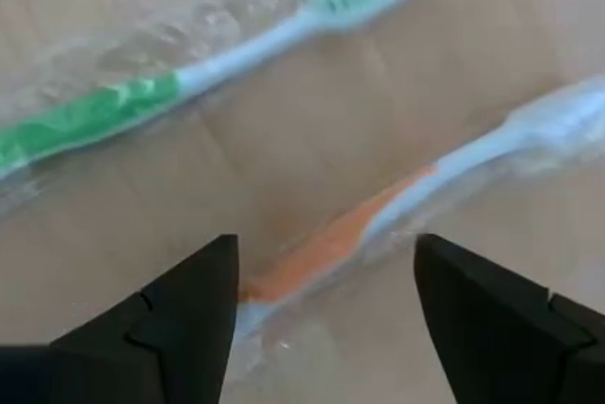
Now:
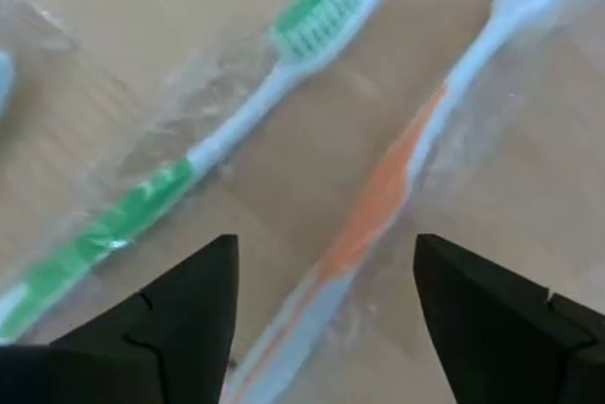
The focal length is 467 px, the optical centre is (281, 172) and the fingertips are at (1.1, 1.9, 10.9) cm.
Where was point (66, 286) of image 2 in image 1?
out of view
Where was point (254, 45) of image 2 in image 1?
out of view
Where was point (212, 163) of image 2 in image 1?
[202, 89]
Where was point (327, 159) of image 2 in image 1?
[321, 125]
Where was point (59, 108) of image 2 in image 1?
out of view
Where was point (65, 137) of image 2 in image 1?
[36, 4]
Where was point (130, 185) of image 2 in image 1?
[103, 83]
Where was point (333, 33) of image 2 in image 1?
out of view
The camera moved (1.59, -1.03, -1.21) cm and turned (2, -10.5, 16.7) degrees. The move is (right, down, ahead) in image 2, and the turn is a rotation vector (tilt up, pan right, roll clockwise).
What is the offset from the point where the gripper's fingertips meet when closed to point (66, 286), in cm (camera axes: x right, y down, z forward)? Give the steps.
Match in image 1: out of view, so can't triangulate
Depth ~ 12.5 cm
Right of the camera = (x - centre x) * depth / focal length = (66 - 281) * 12.5 / 467 = -5.8 cm
Down from the camera = (y - centre y) * depth / focal length = (286 - 172) * 12.5 / 467 = 3.1 cm
From the fingertips = (right, down, depth) - fingertips = (-5.8, 3.1, 12.5) - (1.1, 1.9, 10.9) = (-6.9, 1.2, 1.6) cm
Is that point where the fingertips would close? no
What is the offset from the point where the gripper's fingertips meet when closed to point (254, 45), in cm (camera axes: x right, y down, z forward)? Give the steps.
Match in image 1: out of view, so can't triangulate
Depth ~ 12.6 cm
Right of the camera = (x - centre x) * depth / focal length = (254 - 281) * 12.6 / 467 = -0.7 cm
Down from the camera = (y - centre y) * depth / focal length = (45 - 172) * 12.6 / 467 = -3.4 cm
From the fingertips = (right, down, depth) - fingertips = (-0.7, -3.4, 12.6) - (1.1, 1.9, 10.9) = (-1.8, -5.3, 1.7) cm
Is that point where the fingertips would close? no
